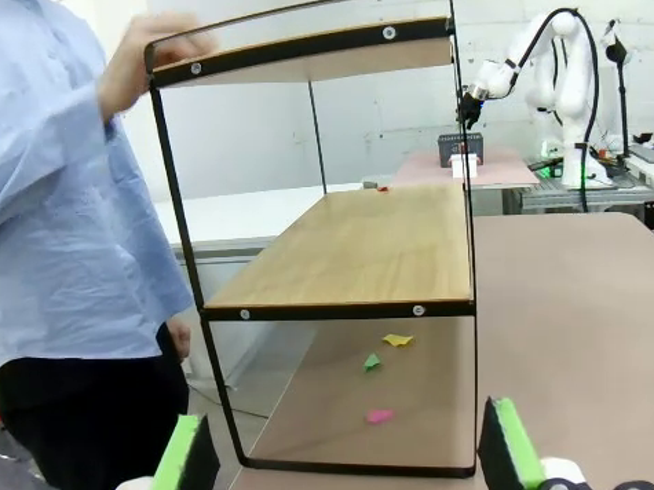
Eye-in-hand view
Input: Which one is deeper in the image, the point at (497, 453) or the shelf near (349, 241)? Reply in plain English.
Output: Measured from the camera, the farther of the shelf near (349, 241) and the point at (497, 453) is the shelf near (349, 241).
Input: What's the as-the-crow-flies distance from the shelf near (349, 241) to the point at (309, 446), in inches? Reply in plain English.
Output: As the crow flies, the shelf near (349, 241) to the point at (309, 446) is 7.8 in.
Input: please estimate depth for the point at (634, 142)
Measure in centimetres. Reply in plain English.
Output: The estimated depth of the point at (634, 142) from the camera is 244.3 cm.
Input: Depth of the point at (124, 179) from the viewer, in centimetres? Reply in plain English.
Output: In camera coordinates, the point at (124, 179) has a depth of 67.5 cm.
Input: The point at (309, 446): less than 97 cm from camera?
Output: Yes.
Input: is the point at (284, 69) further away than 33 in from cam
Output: No.
